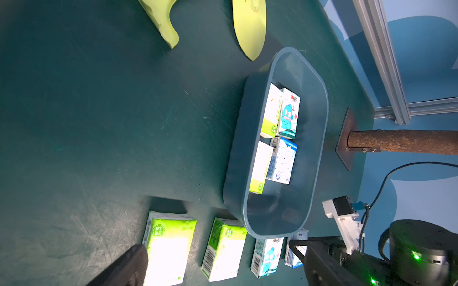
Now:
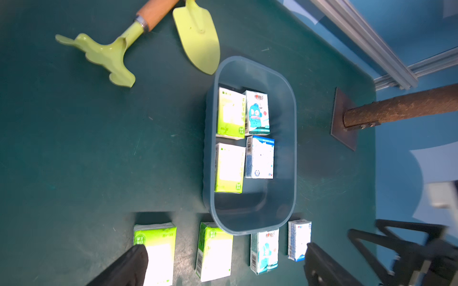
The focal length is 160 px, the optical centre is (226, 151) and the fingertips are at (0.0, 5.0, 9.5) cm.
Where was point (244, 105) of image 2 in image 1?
[280, 103]
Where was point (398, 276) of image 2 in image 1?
out of view
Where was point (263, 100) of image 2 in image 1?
[297, 102]
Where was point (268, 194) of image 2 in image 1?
[279, 199]
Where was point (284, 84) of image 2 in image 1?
[323, 93]
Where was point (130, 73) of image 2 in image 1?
[174, 31]
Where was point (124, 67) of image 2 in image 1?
[169, 22]
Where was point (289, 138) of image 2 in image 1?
[309, 147]
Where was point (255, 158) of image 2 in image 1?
[279, 160]
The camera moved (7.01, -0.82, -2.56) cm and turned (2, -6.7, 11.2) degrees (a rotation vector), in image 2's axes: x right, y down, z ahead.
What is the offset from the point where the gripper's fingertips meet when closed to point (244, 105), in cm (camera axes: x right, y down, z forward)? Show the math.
In image 1: (280, 103)
Lens distortion: small
Corrected for the turn = (280, 103) rotated by (-2, 6.7, -11.2) degrees = (291, 95)
Parallax in x = 291 − 244 = 47 px
Pixels from centre = 291 − 226 = 65 px
Depth = (focal length × move right − pixels from centre × move ahead) ÷ parallax = (160 × 7.01 − 65 × (-2.56)) ÷ 47 = (1121.6 − (-166.4)) ÷ 47 = 1288 ÷ 47 = 27.4 cm
Right of the camera ≈ 3.0 cm
Down from the camera ≈ -7.4 cm
Offset = (right, down, depth) − fingertips = (3.0, -7.4, 27.4) − (0.0, 5.0, 9.5) = (3.0, -12.4, 17.9) cm
Between the fingers? no
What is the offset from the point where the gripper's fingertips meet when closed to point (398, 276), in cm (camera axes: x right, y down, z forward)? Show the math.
In image 1: out of view, so can't triangulate
Depth by eye ≈ 19.4 cm
Right of the camera ≈ 21.0 cm
Down from the camera ≈ 14.1 cm
Offset = (right, down, depth) − fingertips = (21.0, 14.1, 19.4) − (0.0, 5.0, 9.5) = (21.0, 9.1, 9.9) cm
Between the fingers? no
